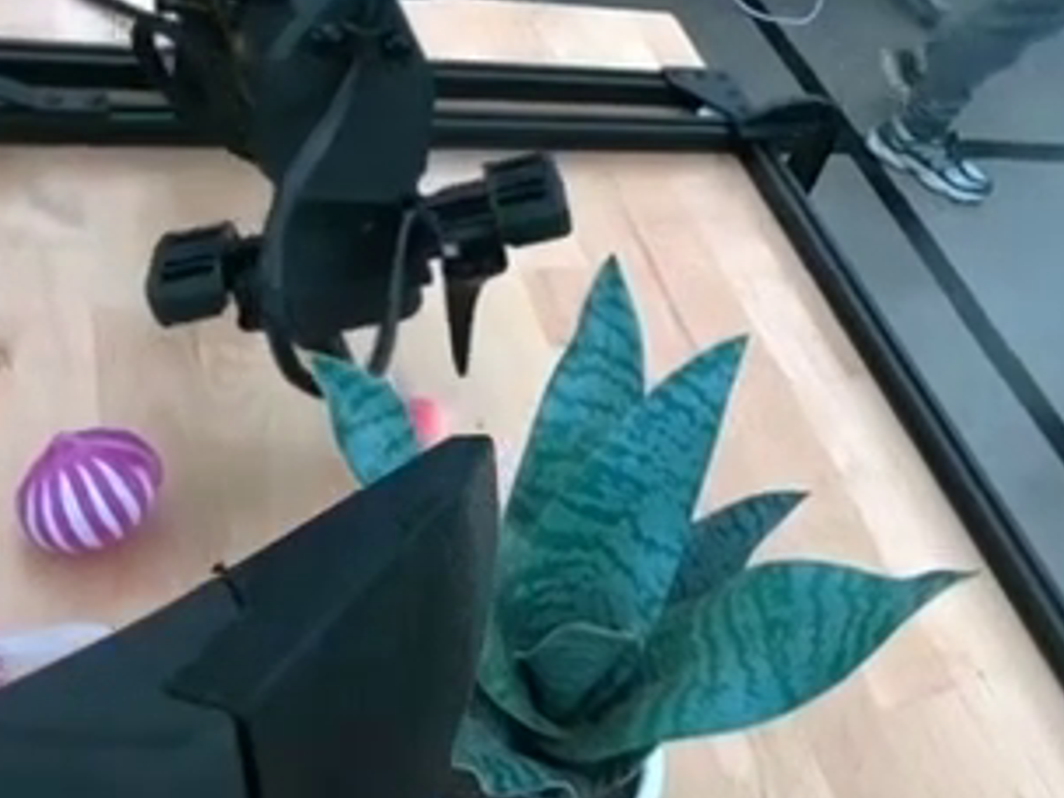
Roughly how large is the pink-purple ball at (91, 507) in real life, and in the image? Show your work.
Real size ≈ 4.9 cm
Edge pixels: (91, 432), (91, 551)
Size in pixels = 551 - 432 = 119 px
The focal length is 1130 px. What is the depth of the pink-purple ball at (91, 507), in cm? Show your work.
Depth = focal length × real size / size in pixels = 1130 × 4.9 / 119 = 46.5 cm
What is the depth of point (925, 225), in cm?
246.7
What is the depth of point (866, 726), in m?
0.54
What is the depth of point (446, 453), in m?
0.10
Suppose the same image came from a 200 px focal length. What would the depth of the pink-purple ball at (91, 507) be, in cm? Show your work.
Depth = focal length × real size / size in pixels = 200 × 4.9 / 119 = 8.2 cm
